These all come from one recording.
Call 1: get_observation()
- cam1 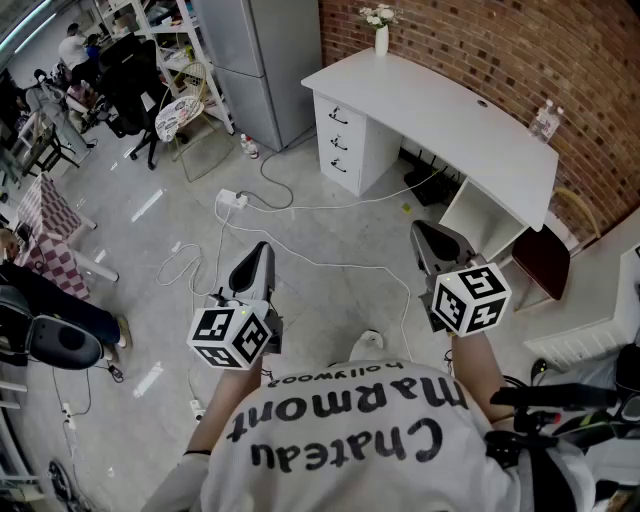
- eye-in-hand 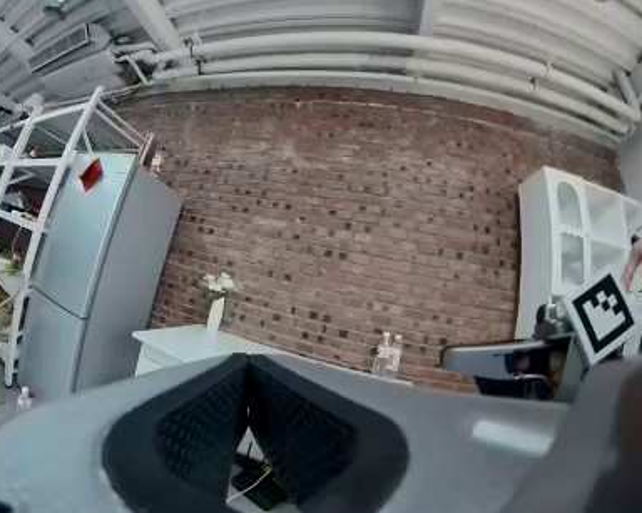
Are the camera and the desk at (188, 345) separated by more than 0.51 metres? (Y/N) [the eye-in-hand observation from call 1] Y
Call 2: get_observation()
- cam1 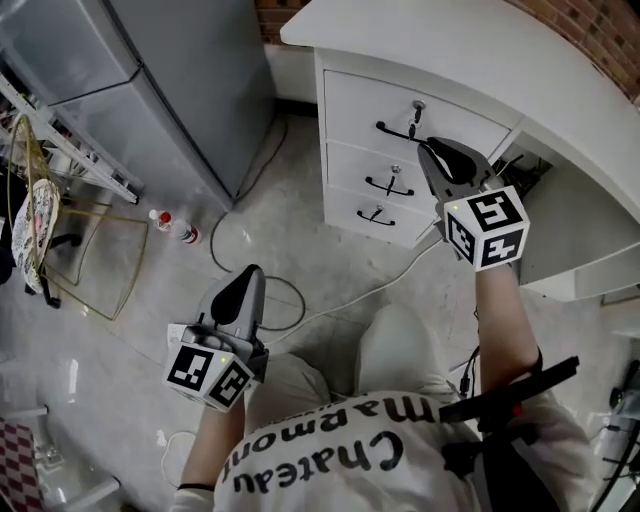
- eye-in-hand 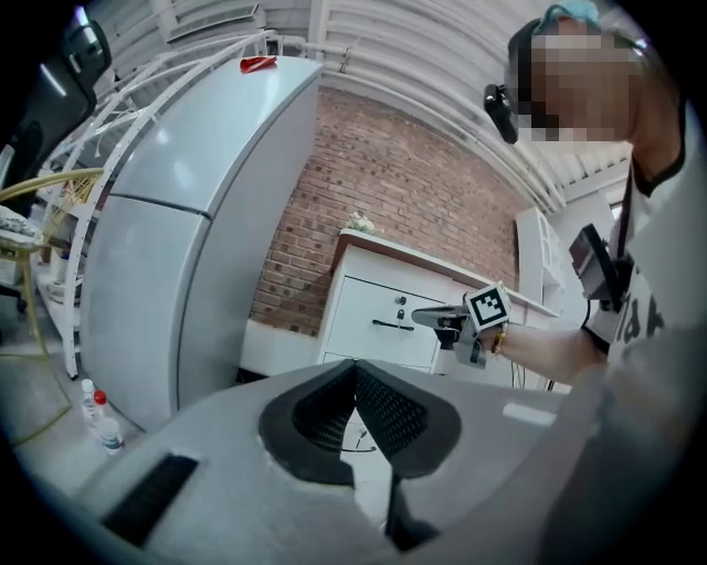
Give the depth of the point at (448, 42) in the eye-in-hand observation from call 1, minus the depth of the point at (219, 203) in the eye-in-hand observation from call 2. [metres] 0.88
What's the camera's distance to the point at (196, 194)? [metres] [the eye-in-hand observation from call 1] 1.54
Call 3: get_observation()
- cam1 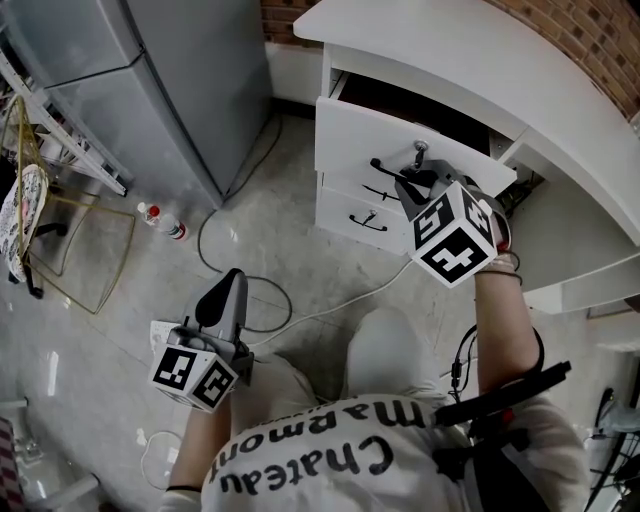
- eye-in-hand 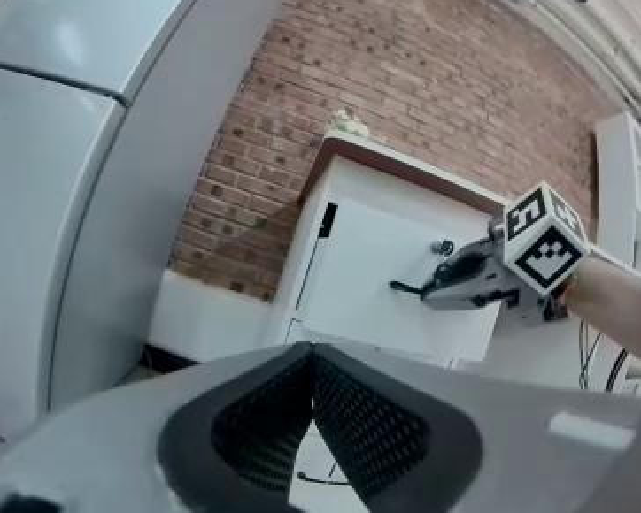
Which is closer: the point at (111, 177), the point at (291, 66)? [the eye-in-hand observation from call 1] point at (111, 177)
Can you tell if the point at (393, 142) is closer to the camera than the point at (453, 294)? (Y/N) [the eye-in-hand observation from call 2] N
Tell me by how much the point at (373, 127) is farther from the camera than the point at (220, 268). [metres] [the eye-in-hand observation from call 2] 0.71
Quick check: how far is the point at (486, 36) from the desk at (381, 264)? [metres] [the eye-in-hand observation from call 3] 1.71
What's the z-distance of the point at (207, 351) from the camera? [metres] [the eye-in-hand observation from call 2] 0.41
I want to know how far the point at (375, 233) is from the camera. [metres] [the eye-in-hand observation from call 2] 1.03
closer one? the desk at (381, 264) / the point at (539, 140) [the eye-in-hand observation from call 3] desk at (381, 264)
